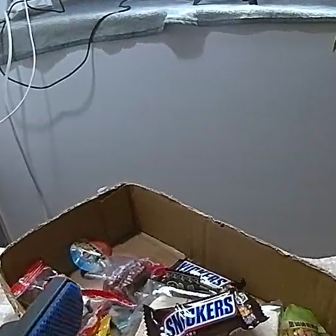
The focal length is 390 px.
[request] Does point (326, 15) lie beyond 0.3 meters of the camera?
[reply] yes
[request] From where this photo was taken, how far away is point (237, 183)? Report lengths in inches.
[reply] It's roughly 29.9 inches from the lens.
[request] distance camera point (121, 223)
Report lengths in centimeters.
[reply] The camera is 40.7 centimeters from point (121, 223).
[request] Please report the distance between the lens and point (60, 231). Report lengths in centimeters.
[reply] Estimated at 35.9 centimeters.
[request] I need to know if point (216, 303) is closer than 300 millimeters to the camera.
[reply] yes
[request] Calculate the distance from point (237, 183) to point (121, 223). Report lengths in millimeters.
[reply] I'd say 400 millimeters.
